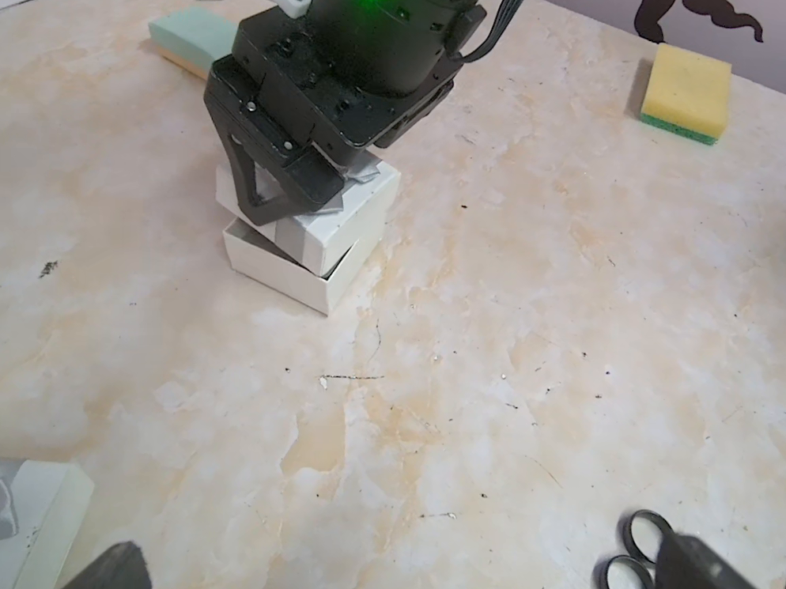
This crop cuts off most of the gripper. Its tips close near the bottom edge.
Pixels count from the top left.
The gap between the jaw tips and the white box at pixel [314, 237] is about 0.195 m.
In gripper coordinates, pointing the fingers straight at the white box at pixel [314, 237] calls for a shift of 0.043 m left and 0.021 m down.
